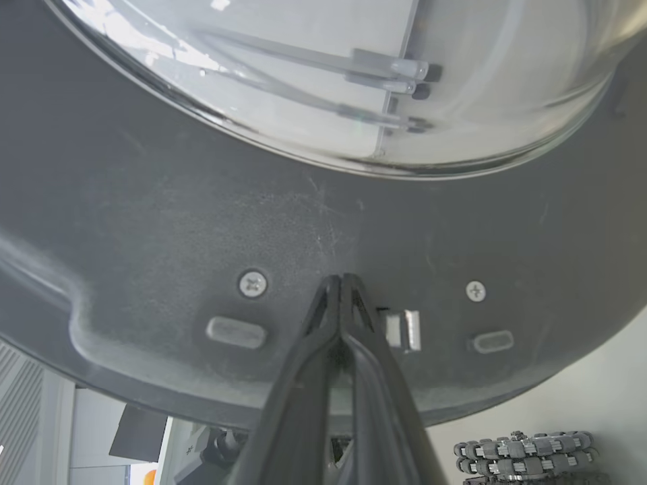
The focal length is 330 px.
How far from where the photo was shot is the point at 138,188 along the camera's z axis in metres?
0.109

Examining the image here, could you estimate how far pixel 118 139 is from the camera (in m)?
0.111

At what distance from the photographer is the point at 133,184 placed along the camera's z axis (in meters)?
0.109

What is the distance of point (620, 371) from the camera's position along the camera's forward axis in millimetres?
422

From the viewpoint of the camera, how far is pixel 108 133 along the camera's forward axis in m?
0.111
